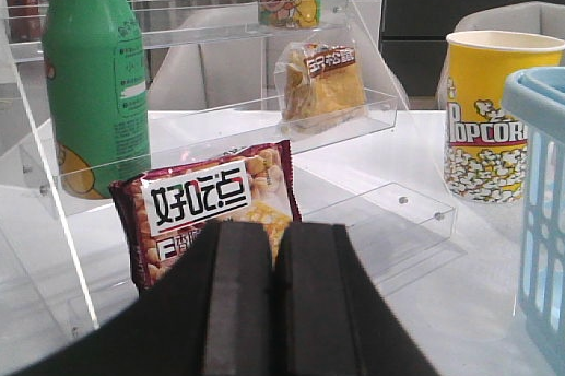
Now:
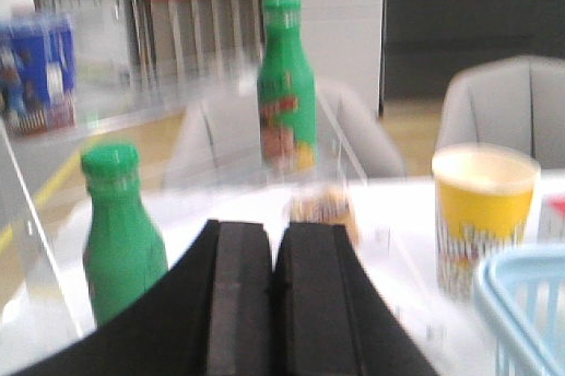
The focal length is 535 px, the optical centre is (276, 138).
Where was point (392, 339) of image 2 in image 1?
on the gripper
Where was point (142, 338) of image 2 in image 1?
on the gripper
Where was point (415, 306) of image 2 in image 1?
[420, 197]
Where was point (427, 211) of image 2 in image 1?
[431, 130]
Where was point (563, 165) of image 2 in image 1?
out of view
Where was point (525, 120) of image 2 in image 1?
hidden
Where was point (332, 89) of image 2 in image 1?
hidden
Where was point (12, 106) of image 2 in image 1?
out of view
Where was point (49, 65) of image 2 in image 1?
out of view
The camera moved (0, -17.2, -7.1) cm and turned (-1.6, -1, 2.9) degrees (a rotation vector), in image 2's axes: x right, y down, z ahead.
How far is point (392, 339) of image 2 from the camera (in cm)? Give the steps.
Match in image 1: it moves with the camera, so can't triangulate
Estimated depth ≈ 8.0 cm
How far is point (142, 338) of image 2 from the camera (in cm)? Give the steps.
Match in image 1: it moves with the camera, so can't triangulate
Estimated depth ≈ 7.3 cm
